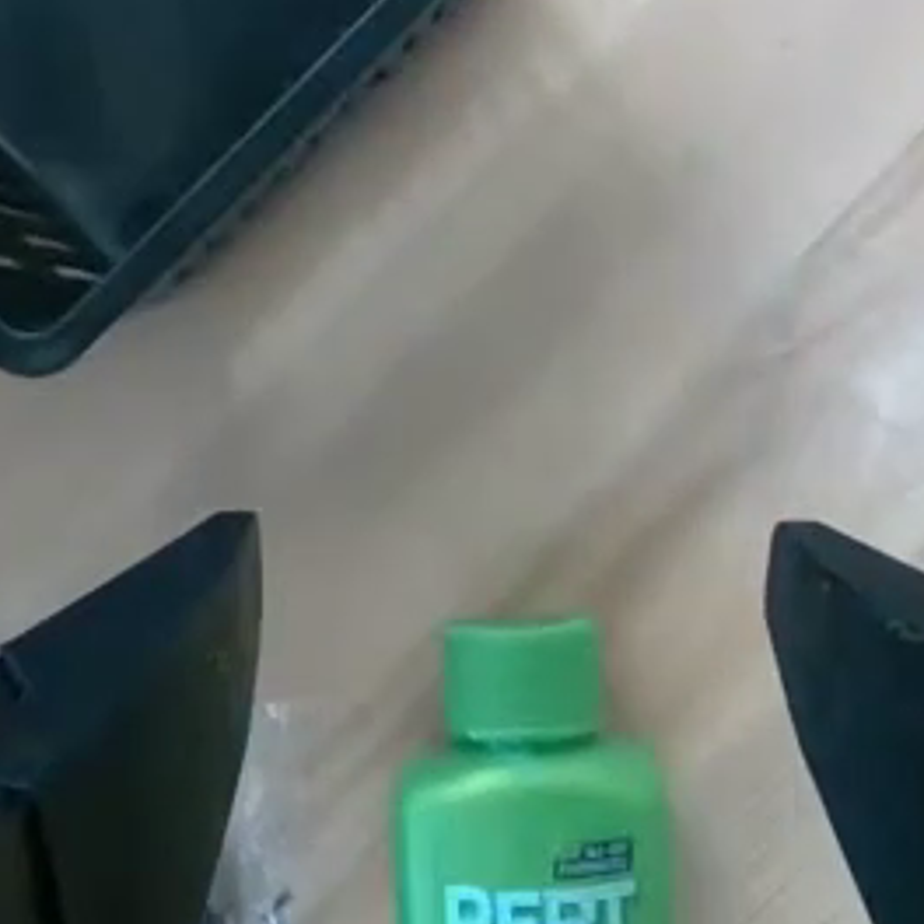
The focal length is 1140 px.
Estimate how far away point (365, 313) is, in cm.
18.2
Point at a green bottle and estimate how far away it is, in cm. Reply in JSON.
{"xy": [530, 813], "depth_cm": 14.9}
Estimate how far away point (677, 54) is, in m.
0.185
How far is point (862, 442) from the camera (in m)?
0.176
